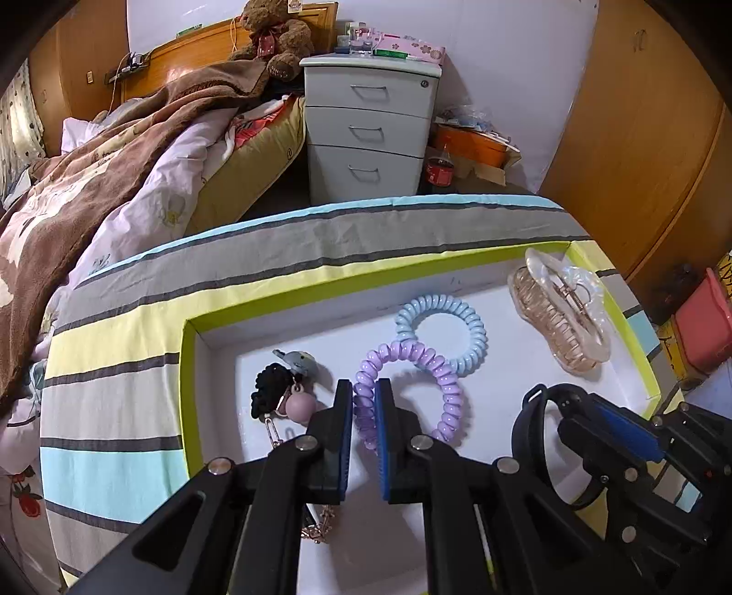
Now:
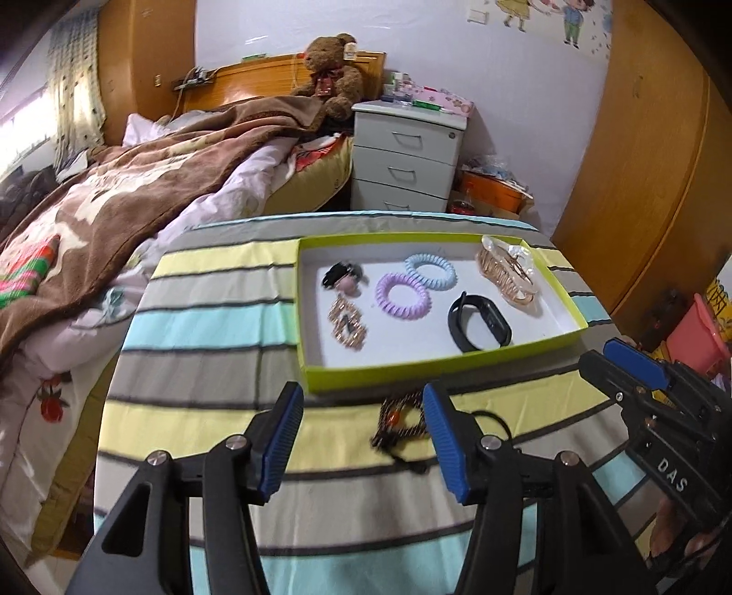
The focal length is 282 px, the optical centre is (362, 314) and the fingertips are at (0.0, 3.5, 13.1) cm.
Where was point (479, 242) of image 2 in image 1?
[515, 260]
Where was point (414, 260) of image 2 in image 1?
[413, 311]
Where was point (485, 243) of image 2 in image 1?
[533, 268]
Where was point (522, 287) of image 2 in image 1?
[588, 349]
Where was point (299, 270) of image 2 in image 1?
[193, 372]
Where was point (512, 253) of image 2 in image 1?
[570, 281]
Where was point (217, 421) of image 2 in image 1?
out of view
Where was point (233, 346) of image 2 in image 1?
[146, 521]
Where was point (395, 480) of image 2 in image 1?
out of view
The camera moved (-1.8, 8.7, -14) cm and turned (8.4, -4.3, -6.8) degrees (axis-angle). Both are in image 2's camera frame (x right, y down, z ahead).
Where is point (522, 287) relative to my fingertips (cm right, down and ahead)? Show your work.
Match in image 1: (588, 349)
Lens distortion: too large to triangulate
Estimated depth ≈ 25.1 cm
Right of the camera ≈ 16.2 cm
Down from the camera ≈ -2.8 cm
Offset = (right, down, depth) - fingertips = (16.2, -2.8, 25.1) - (0.0, 3.5, 13.1) = (16.2, -6.3, 12.0) cm
Is that point where the fingertips would close? no
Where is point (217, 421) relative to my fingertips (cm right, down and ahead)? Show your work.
Match in image 1: out of view, so can't triangulate
Estimated depth ≈ 17.5 cm
Right of the camera ≈ -10.5 cm
Down from the camera ≈ 7.7 cm
Offset = (right, down, depth) - fingertips = (-10.5, 7.7, 17.5) - (0.0, 3.5, 13.1) = (-10.5, 4.2, 4.4) cm
Is that point where the fingertips would close? no
